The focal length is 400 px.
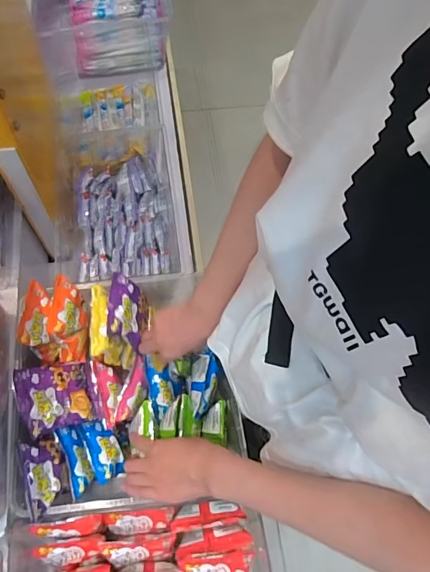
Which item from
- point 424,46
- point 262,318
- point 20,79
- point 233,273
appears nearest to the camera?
point 424,46

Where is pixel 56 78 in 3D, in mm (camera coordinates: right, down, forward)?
(-389, -510, 931)

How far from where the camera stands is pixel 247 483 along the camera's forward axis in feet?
1.395

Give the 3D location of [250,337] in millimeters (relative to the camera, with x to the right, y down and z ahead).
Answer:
(36, 54, 440)

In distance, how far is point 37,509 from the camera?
0.483 meters

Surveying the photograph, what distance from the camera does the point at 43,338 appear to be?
1.844ft

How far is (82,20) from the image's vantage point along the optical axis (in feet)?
3.219

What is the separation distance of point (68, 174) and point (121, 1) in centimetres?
59.4

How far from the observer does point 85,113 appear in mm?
883

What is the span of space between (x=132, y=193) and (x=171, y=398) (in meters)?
0.387

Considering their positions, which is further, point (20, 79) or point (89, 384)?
point (20, 79)

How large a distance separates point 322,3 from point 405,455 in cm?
28.5

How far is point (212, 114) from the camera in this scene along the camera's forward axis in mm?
1961

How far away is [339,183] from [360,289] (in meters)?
0.061

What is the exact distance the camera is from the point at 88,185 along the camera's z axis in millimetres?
771

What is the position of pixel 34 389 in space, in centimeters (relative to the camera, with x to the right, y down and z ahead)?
(-24.8, 14.1, 53.5)

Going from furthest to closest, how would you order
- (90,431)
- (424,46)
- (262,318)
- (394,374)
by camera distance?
(90,431) > (262,318) > (394,374) > (424,46)

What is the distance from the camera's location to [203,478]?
0.463 metres

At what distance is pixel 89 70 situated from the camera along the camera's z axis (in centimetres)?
95.0

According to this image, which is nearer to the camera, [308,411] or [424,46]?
[424,46]

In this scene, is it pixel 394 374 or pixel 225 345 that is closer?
pixel 394 374

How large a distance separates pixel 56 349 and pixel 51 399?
8.1 centimetres
